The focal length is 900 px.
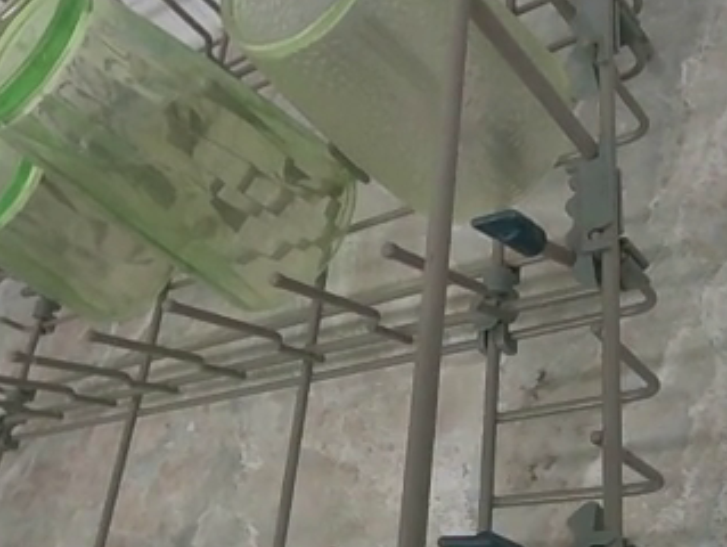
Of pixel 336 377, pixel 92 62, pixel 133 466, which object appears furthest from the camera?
pixel 133 466

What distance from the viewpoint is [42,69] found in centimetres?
29.3

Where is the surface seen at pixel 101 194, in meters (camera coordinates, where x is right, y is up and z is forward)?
(-0.096, 0.029, 0.333)

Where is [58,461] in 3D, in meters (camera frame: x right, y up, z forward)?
(-0.171, -0.106, 0.507)

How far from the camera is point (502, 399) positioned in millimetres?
340

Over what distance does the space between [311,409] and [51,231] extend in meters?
0.139

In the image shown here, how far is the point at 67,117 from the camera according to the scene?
0.992 feet

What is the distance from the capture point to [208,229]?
1.160ft

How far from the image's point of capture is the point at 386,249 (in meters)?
0.405

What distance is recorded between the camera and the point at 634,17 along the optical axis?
354 mm

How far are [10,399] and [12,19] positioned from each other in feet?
0.803

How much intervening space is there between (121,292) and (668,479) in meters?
0.270

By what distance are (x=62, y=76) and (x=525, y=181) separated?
16.1 centimetres

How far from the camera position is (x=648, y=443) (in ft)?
0.968

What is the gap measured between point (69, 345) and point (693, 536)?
0.391 metres

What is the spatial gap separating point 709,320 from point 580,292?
52 mm

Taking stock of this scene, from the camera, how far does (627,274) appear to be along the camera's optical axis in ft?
0.827

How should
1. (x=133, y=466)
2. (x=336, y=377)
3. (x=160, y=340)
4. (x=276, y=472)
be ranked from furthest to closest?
(x=160, y=340) > (x=133, y=466) > (x=276, y=472) > (x=336, y=377)

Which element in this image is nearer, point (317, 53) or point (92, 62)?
point (317, 53)

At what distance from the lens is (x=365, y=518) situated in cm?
35.4

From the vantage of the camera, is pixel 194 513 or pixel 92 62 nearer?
pixel 92 62

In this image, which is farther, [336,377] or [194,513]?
[194,513]

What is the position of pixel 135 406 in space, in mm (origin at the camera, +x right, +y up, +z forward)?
(-108, -63, 428)
